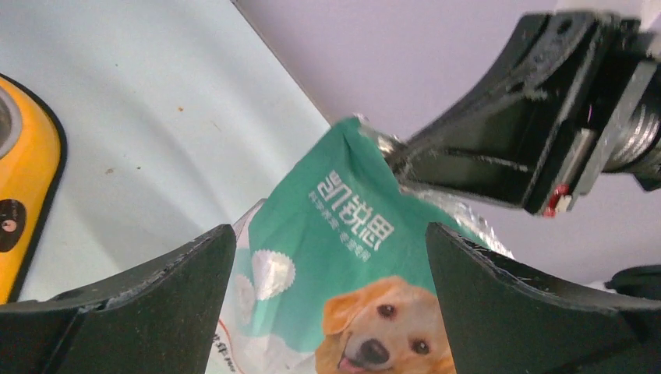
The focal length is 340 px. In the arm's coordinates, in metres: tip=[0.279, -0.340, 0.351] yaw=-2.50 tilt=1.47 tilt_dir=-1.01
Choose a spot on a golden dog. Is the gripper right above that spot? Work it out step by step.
Golden dog: at (382, 325)
Spot straight below the gripper: (152, 334)
Error right in the picture ~ 0.099 m
Error up in the picture ~ -0.018 m, ignoring height (the point only appears above the landing spot because of the viewpoint)
Picture right, in the arm's axes = (cos(yaw), sin(yaw)) = (cos(-2.50), sin(-2.50)) = (-0.801, -0.598)
Picture up, in the arm's axes = (-sin(yaw), cos(yaw)) = (0.598, -0.801)
Move = error right * picture right + error up * picture up = 0.099 * (-0.801, -0.598) + (-0.018) * (0.598, -0.801) = (-0.090, -0.045) m
Goal = tip + move = (0.279, -0.340) + (-0.090, -0.045) = (0.189, -0.385) m
Distance to move = sqrt((-0.090)**2 + (-0.045)**2) = 0.101 m
Lined up (within 0.02 m)? 0.101 >= 0.02, so no
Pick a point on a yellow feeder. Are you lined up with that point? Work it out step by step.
Yellow feeder: at (33, 140)
Spot straight below the gripper: (152, 334)
Error right in the picture ~ -0.175 m
Error up in the picture ~ 0.173 m
Picture right, in the arm's axes = (cos(yaw), sin(yaw)) = (cos(-2.50), sin(-2.50)) = (-0.801, -0.598)
Picture up, in the arm's axes = (-sin(yaw), cos(yaw)) = (0.598, -0.801)
Move = error right * picture right + error up * picture up = -0.175 * (-0.801, -0.598) + 0.173 * (0.598, -0.801) = (0.244, -0.034) m
Goal = tip + move = (0.279, -0.340) + (0.244, -0.034) = (0.523, -0.374) m
Distance to move = sqrt(0.244**2 + (-0.034)**2) = 0.246 m
Lined up (within 0.02 m)? 0.246 >= 0.02, so no
